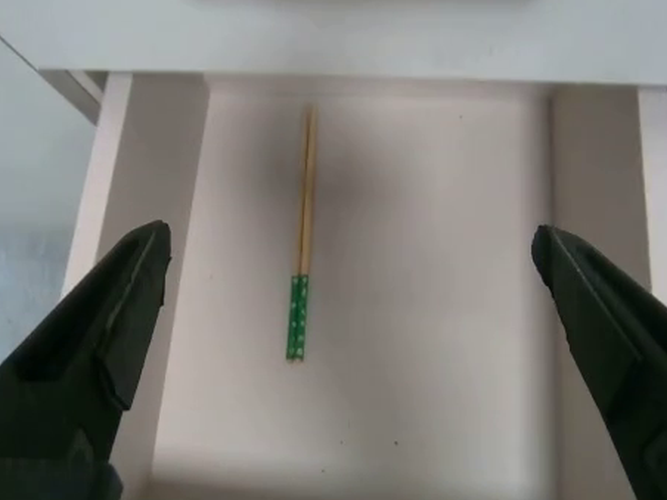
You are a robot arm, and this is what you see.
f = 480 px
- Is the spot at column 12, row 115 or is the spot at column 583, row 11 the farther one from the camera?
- the spot at column 12, row 115
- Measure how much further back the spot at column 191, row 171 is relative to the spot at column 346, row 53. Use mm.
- 167 mm
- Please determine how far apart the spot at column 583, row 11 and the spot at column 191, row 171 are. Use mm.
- 323 mm
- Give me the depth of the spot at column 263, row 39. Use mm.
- 254 mm
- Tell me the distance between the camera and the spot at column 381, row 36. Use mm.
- 251 mm
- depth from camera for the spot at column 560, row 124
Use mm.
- 418 mm
